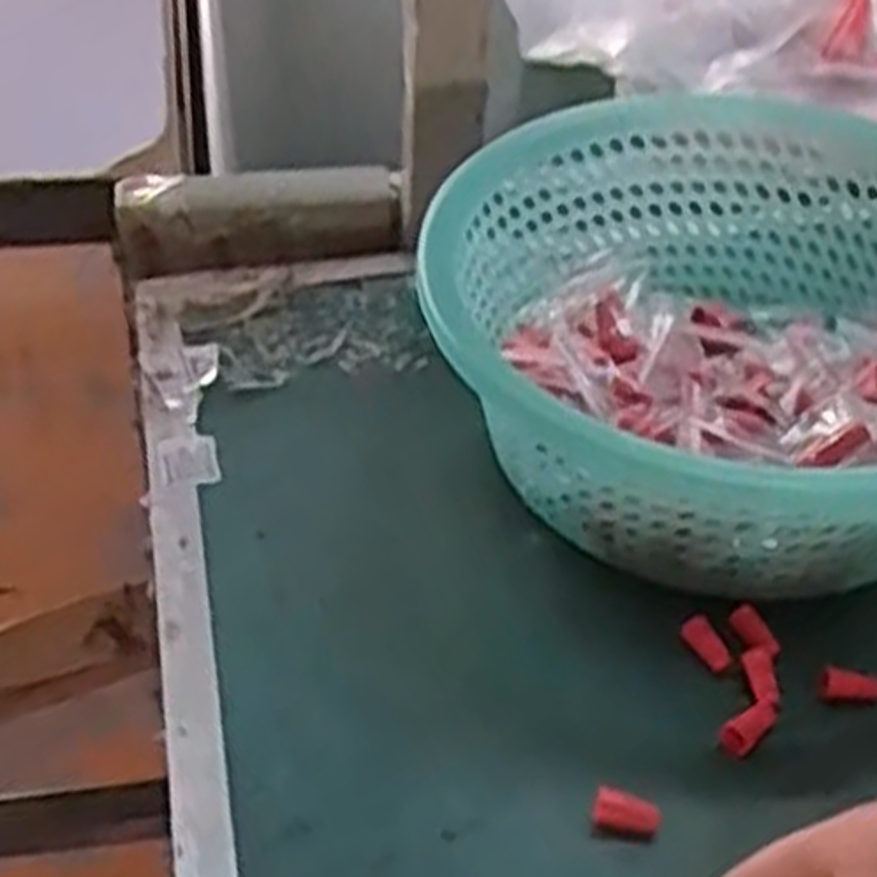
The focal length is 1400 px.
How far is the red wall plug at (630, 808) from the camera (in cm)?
49.7
